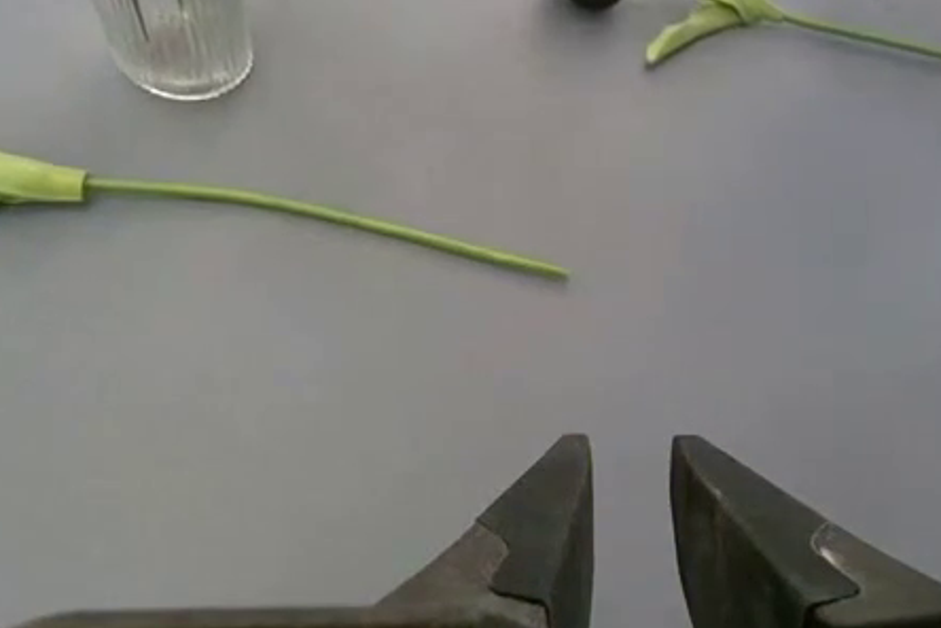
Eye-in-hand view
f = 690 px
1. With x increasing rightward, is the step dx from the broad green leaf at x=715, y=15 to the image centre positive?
no
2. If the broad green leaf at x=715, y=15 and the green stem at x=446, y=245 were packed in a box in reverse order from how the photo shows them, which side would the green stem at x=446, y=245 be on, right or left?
right
